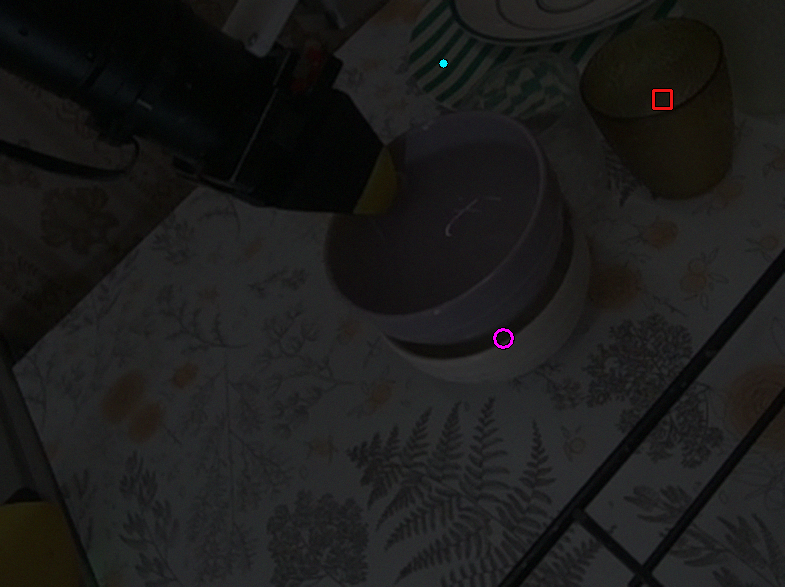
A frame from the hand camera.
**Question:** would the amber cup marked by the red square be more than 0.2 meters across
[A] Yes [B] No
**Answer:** [B] No

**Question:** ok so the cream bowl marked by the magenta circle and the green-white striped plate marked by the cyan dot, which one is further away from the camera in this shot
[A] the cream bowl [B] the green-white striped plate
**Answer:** [B] the green-white striped plate

